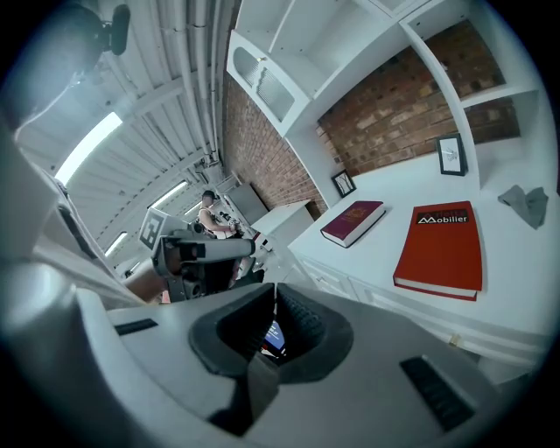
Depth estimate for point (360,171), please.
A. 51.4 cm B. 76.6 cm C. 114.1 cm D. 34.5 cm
B.
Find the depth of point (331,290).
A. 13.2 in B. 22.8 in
B.
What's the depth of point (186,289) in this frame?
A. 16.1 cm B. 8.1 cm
A.
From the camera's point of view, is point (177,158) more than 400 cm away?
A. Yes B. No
B.
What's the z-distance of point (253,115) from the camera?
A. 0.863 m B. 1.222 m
B.
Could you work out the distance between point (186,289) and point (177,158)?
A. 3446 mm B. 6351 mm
A.
